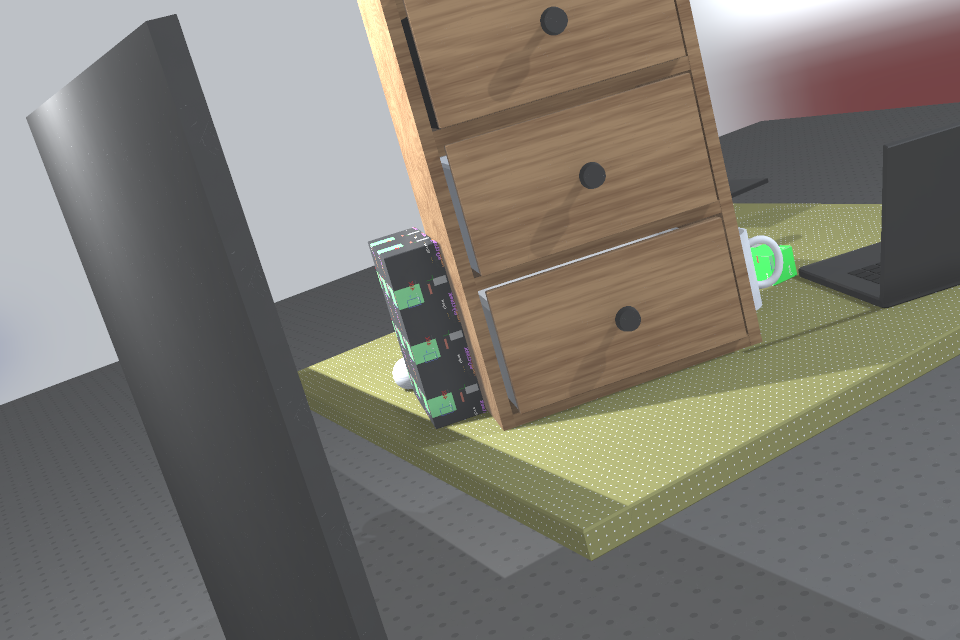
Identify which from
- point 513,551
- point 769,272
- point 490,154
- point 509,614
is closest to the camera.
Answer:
point 490,154

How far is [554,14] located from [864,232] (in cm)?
69.8

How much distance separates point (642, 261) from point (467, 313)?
19.6 cm

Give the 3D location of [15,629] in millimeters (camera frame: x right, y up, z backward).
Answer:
(-1157, -771, -2582)

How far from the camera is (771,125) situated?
7.01m

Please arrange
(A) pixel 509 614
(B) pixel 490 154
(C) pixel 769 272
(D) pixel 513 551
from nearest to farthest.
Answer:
(B) pixel 490 154 < (C) pixel 769 272 < (A) pixel 509 614 < (D) pixel 513 551

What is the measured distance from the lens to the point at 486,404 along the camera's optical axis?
1.20 metres

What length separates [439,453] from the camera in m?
1.12

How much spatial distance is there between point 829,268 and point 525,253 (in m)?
0.47

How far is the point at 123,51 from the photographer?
73.9 cm

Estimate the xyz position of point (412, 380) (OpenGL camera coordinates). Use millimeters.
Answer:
(-85, -76, -1302)

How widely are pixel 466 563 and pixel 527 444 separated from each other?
1260mm

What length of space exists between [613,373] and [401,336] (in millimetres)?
269

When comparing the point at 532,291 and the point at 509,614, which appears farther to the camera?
the point at 509,614

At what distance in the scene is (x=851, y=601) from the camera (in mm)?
1765

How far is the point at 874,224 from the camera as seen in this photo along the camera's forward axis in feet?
4.97

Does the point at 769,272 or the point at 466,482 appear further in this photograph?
the point at 769,272

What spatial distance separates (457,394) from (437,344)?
0.211 feet

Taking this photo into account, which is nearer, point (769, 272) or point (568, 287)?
point (568, 287)

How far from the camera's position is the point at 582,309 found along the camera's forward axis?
1.11 m

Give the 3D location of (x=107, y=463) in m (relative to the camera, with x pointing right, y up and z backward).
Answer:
(-1.338, -0.515, -3.724)

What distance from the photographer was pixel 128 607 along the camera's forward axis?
2525 millimetres

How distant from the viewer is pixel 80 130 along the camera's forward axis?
3.406 feet
